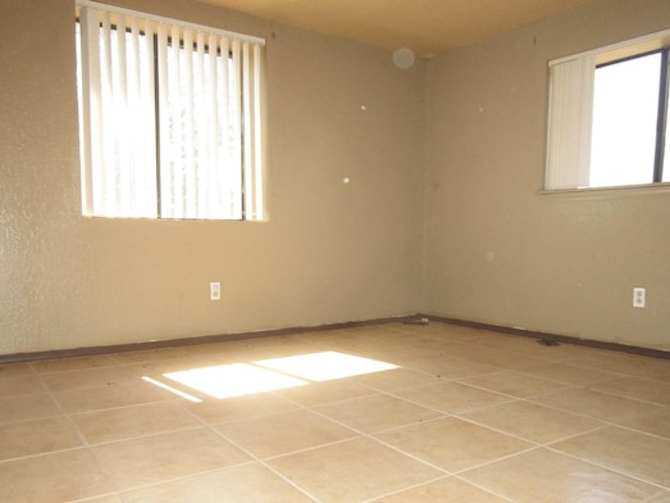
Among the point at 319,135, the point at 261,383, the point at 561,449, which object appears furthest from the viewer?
the point at 319,135

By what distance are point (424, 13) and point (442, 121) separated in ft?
3.51

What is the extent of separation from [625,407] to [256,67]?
302 centimetres

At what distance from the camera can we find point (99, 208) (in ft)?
9.87

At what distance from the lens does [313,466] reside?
59.0 inches

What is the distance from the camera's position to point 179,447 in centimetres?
164

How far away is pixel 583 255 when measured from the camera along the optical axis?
3.32m

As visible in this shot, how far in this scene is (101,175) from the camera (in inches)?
118

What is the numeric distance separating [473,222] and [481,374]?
1728 millimetres

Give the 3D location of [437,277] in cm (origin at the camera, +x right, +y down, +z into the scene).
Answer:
(90, 23, 437)

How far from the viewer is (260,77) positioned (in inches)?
141

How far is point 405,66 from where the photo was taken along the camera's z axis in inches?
169

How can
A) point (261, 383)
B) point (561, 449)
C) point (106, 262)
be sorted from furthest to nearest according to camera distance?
1. point (106, 262)
2. point (261, 383)
3. point (561, 449)

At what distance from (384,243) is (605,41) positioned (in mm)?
2111

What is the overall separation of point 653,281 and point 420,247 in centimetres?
189

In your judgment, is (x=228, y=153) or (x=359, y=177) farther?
(x=359, y=177)

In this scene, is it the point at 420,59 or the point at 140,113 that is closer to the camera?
the point at 140,113

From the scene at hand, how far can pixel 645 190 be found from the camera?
3.02 meters

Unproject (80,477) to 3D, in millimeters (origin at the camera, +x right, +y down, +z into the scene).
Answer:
(-724, 643, 1421)

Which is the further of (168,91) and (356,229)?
(356,229)

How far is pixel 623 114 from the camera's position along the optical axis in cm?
320

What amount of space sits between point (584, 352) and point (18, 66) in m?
3.73

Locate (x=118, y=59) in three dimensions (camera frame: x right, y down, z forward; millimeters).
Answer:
(-1301, -1151, 3003)
